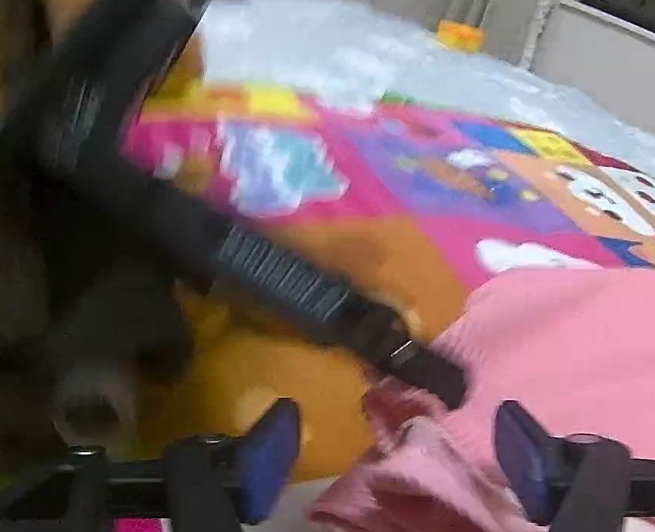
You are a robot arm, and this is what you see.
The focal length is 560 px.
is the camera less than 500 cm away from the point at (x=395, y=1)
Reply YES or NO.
YES.

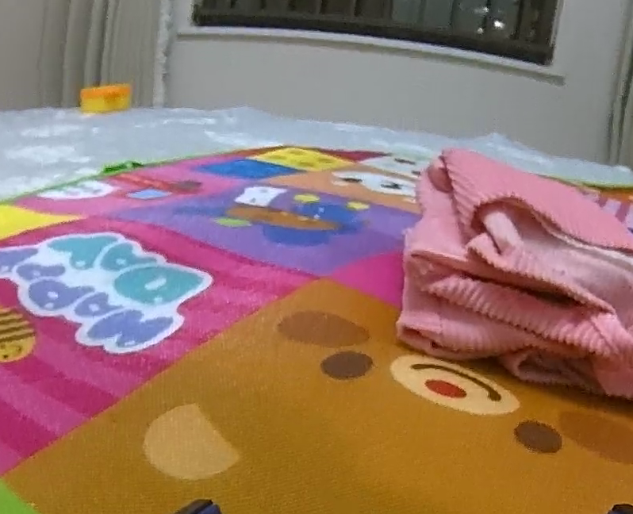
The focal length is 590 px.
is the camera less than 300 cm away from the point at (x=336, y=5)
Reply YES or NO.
YES.

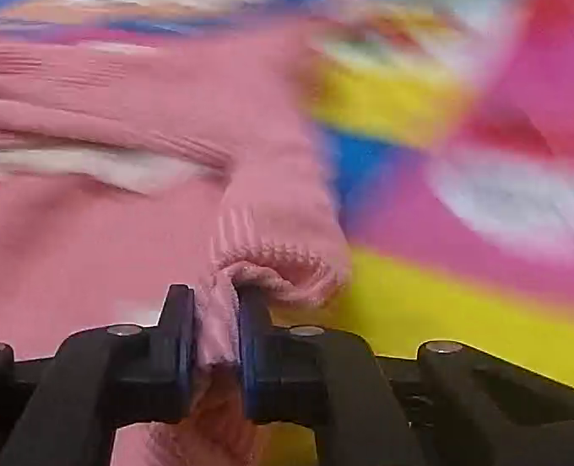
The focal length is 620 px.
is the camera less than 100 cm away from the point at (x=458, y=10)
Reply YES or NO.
YES.

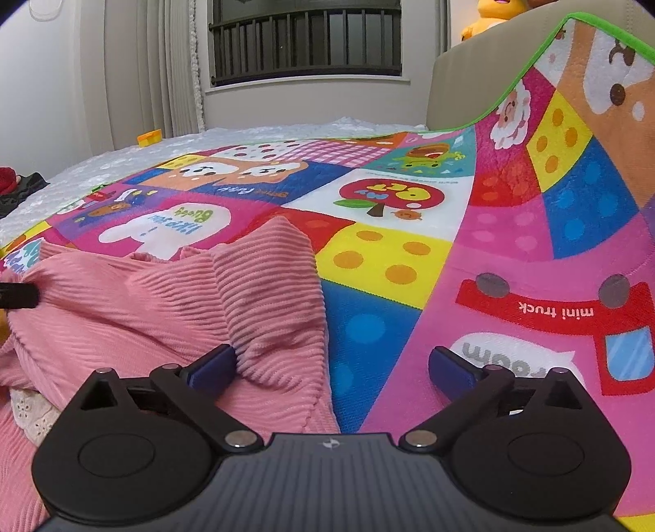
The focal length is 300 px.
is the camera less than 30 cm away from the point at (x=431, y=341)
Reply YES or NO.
YES.

